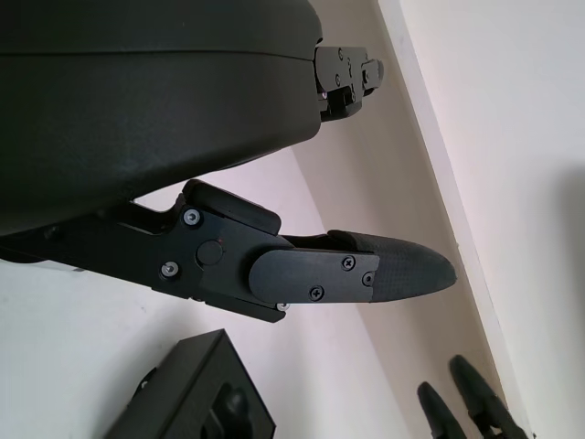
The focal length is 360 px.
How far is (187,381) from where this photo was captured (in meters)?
0.157

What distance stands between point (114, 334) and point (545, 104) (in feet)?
1.489

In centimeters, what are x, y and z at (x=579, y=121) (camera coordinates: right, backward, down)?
(31.1, -38.4, -10.5)

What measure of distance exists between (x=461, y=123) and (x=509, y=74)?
0.066m

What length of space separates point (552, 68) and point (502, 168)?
112 millimetres

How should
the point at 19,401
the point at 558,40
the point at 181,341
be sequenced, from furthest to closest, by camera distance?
the point at 558,40, the point at 181,341, the point at 19,401

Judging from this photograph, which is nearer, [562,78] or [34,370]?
[34,370]

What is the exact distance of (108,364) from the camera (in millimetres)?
160

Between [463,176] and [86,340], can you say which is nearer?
[86,340]

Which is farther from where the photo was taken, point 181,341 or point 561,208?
point 561,208

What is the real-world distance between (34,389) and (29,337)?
0.061 feet

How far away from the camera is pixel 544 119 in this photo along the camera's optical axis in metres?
0.390

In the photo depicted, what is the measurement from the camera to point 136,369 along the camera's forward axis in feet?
0.563

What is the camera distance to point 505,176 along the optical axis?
0.420m

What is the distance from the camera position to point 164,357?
188mm

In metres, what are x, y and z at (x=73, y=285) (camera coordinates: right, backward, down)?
(-0.095, -0.156, 0.030)

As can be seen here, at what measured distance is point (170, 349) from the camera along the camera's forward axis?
0.194 meters

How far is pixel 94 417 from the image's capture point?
148 millimetres

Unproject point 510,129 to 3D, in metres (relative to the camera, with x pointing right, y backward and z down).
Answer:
(0.246, -0.399, -0.099)

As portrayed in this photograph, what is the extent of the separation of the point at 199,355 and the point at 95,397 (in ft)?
0.151

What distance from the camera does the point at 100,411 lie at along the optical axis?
151 millimetres

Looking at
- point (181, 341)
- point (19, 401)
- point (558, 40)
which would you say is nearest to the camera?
point (19, 401)

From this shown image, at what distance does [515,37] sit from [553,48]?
4.0 cm
